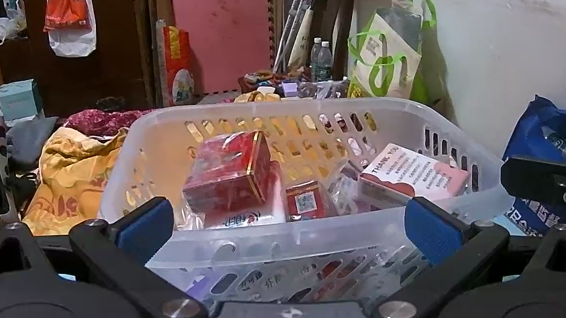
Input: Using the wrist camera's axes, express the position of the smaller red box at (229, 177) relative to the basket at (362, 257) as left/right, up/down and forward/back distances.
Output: Left: 82 millimeters; up: 50 millimeters; forward: 7 millimeters
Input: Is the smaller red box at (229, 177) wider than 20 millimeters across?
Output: Yes
